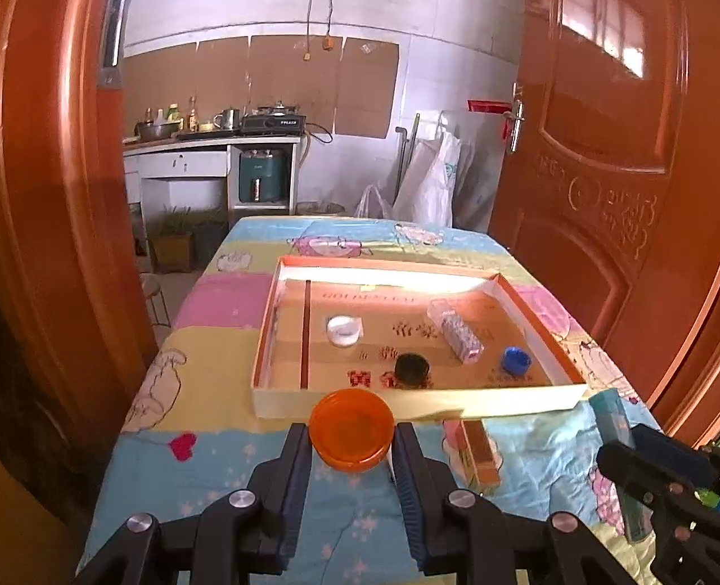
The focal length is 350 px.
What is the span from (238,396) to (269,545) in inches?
8.39

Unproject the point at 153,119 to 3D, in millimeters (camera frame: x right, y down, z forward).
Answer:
(-1288, -1168, 1732)

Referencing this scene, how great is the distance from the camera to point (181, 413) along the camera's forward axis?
0.231 meters

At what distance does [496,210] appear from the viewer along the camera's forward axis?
1129 mm

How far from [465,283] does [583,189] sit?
1.788 ft

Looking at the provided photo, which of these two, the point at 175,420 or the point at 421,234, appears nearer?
the point at 175,420

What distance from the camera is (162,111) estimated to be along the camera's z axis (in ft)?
5.571

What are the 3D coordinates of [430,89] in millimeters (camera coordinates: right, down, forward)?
(445, -1313, 1908)

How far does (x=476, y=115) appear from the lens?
195.5cm

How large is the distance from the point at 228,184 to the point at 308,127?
2.119 ft

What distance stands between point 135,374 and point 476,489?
11.37 inches

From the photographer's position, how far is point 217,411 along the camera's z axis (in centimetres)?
24.0

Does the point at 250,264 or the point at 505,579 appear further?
the point at 250,264

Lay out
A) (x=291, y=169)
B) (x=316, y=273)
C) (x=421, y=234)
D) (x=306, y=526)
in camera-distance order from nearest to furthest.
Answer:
(x=306, y=526) → (x=316, y=273) → (x=421, y=234) → (x=291, y=169)

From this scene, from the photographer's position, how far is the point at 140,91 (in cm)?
163.2

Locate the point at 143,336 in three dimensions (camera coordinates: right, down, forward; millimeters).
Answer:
(-199, 34, 272)

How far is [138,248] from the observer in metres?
1.716

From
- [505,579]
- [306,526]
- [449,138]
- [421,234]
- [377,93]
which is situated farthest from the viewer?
[377,93]

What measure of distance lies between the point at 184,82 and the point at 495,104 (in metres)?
1.795

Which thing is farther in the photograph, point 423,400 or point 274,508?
point 423,400

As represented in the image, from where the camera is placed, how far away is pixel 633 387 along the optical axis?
532 millimetres

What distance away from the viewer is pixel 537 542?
57 mm

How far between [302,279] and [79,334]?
28.4 cm
